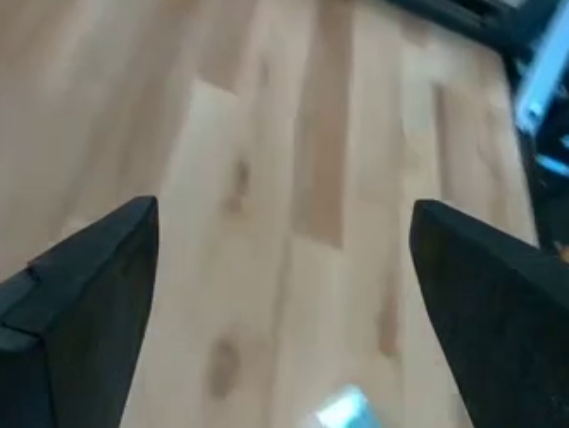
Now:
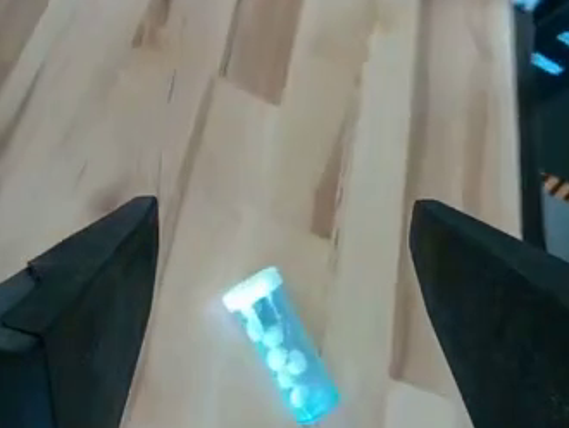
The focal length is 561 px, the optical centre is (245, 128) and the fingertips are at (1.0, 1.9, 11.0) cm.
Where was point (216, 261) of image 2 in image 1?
[309, 386]
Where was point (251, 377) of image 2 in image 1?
out of view
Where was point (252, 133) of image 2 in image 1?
[323, 277]
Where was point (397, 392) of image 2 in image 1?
out of view
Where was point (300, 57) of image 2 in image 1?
[351, 204]
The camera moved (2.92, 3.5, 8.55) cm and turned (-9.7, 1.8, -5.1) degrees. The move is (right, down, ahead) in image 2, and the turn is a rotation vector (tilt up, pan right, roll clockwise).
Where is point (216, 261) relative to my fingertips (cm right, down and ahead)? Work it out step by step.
Same point in image 1: (309, 386)
Lens distortion: small
With the camera's turn undone = (309, 386) rotated by (9.7, -1.8, 5.1) degrees = (270, 281)
Shift in x = 270 - 216 = 54 px
Pixels from centre = 270 - 245 = 25 px
Depth = (focal length × move right - pixels from centre × move ahead) / shift = (561 × 2.92 - 25 × 8.55) / 54 = (1638.12 - 213.75) / 54 = 1424.37 / 54 = 26.4 cm
Right of the camera = (x - centre x) × depth / focal length = (216 - 245) × 26.4 / 561 = -1.4 cm
Down from the camera = (y - centre y) × depth / focal length = (261 - 128) × 26.4 / 561 = 6.3 cm
Offset = (right, down, depth) - fingertips = (-1.4, 6.3, 26.4) - (1.0, 1.9, 11.0) = (-2.4, 4.4, 15.4) cm
Between the fingers? no
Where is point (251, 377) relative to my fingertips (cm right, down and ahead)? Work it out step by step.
Same point in image 1: out of view, so can't triangulate
Depth ≈ 24.7 cm
Right of the camera = (x - centre x) × depth / focal length = (251 - 245) × 24.7 / 561 = 0.3 cm
Down from the camera = (y - centre y) × depth / focal length = (377 - 128) × 24.7 / 561 = 11.0 cm
Offset = (right, down, depth) - fingertips = (0.3, 11.0, 24.7) - (1.0, 1.9, 11.0) = (-0.7, 9.1, 13.7) cm
Between the fingers? no
